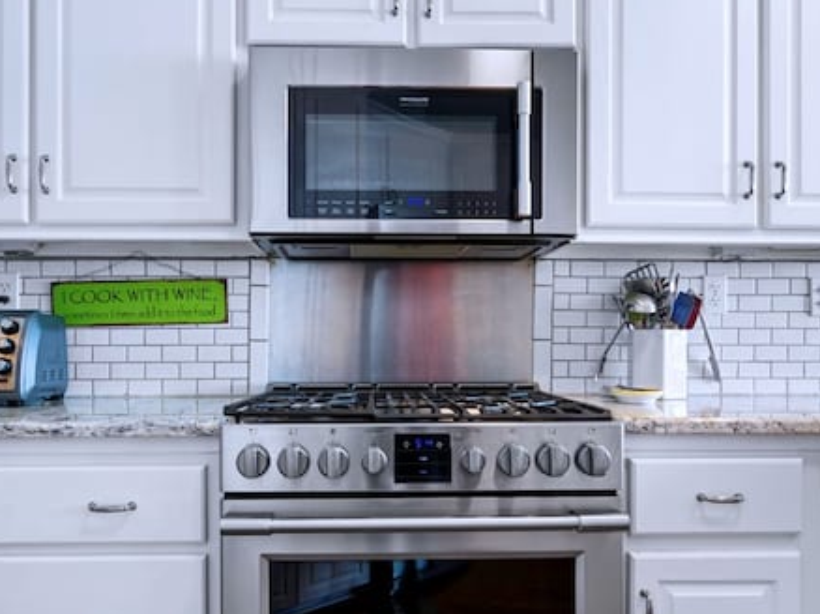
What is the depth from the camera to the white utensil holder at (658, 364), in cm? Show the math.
Opposite edges: (665, 327), (665, 400)
Actual span across the line of sight ≈ 19.7 cm
Span in pixels = 400 − 327 = 73 px
Focal length ≈ 690 px
Distance = focal length × actual span ÷ span in pixels = 690 × 19.7 ÷ 73 = 186.2 cm
